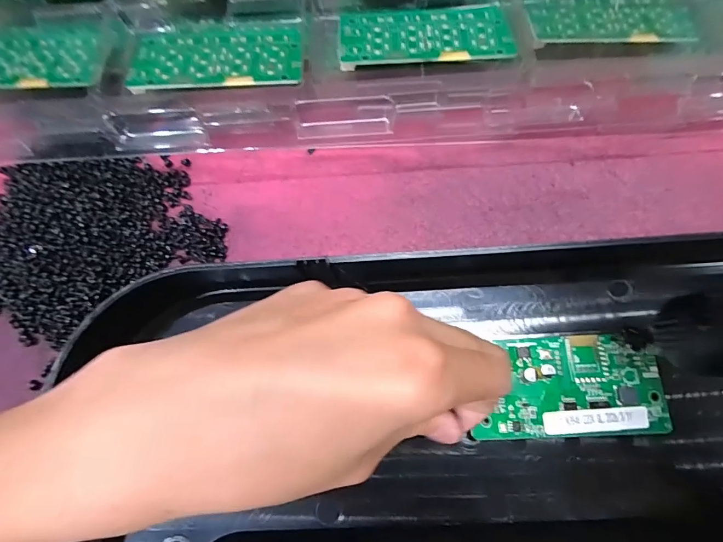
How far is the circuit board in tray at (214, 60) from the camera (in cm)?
23.3
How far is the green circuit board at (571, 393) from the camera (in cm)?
20.5
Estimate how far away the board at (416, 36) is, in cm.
23.1
